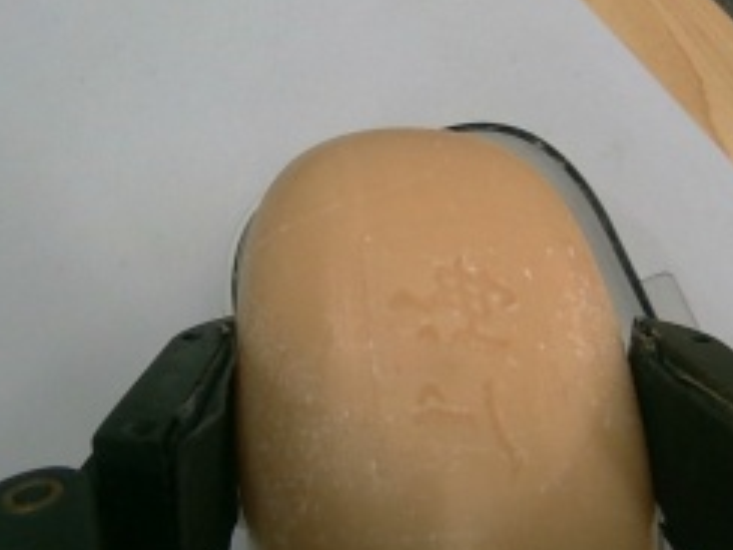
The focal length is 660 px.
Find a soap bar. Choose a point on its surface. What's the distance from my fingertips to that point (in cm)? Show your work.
Where the fingertips would meet: at (435, 365), depth ≈ 11.2 cm
Soap bar: at (443, 473), depth ≈ 7.2 cm
Ahead = object depth - fingertip depth = 7.2 - 11.2 = -4.0 cm
Right of the fingertips ≈ -0.2 cm
Down from the fingertips ≈ 1.0 cm
Distance = sqrt(ahead^2 + right^2 + down^2) = sqrt((-4.0)^2 + (-0.2)^2 + 1.0^2) = 4.1 cm
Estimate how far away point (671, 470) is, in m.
0.08
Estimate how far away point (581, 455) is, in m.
0.08
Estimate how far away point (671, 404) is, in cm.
8.3
